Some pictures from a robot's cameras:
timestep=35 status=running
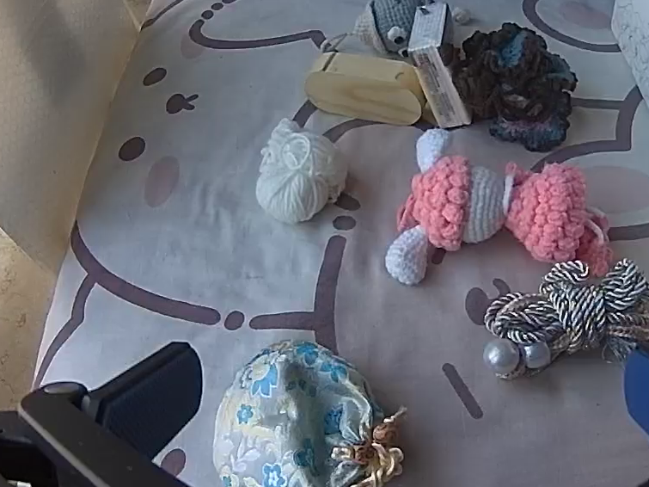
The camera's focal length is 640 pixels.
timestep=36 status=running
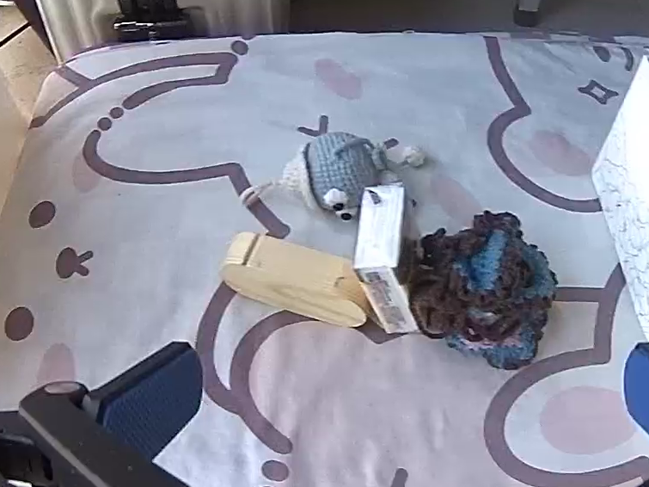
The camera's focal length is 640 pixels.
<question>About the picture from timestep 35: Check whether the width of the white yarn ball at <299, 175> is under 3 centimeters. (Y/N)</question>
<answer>N</answer>
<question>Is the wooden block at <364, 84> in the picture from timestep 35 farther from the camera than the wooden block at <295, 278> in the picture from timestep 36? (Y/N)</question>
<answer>Y</answer>
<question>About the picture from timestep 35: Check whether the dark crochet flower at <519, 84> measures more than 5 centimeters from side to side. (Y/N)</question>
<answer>Y</answer>
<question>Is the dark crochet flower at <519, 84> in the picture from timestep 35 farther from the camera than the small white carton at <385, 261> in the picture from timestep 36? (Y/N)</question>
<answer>Y</answer>
